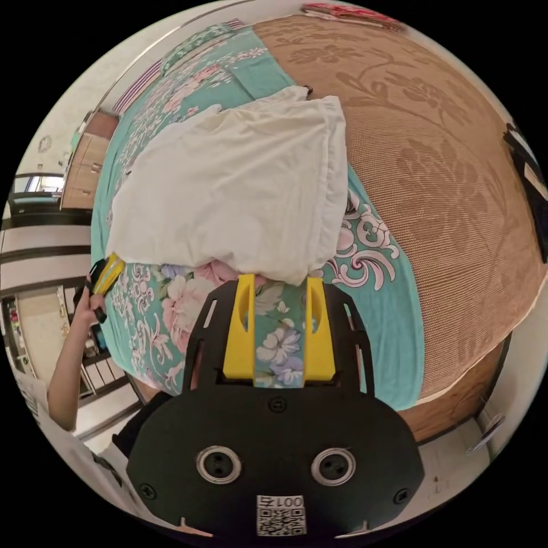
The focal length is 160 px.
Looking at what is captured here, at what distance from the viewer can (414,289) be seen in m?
0.13

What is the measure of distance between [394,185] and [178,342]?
1.327 ft

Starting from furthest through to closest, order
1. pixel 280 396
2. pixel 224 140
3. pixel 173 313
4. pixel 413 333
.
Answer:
pixel 173 313 → pixel 224 140 → pixel 413 333 → pixel 280 396

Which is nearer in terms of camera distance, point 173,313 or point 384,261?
point 384,261

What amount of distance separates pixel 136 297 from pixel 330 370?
17.84 inches

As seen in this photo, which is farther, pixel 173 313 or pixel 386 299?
pixel 173 313

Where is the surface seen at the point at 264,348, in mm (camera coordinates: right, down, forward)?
(-15, 86, 192)

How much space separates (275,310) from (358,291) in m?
0.10

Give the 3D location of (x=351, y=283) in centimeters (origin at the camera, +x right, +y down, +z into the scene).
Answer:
(8.0, 0.3, 15.8)

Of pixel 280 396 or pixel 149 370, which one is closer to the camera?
pixel 280 396

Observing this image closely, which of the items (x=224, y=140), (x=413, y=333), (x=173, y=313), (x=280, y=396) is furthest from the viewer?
(x=173, y=313)

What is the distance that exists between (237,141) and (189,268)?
0.687ft

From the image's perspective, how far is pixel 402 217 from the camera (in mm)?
136

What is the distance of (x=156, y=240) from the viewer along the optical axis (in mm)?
248

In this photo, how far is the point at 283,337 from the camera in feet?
0.61

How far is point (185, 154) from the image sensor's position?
0.687 feet

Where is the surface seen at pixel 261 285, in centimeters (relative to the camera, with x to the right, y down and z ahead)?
(-1.7, 0.6, 19.4)

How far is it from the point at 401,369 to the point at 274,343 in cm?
15.6

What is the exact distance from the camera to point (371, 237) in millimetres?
149

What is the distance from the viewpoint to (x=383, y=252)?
0.14 meters

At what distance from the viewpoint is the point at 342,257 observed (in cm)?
16.0

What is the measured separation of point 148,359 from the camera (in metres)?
0.30

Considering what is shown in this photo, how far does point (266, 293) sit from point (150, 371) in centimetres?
39.4
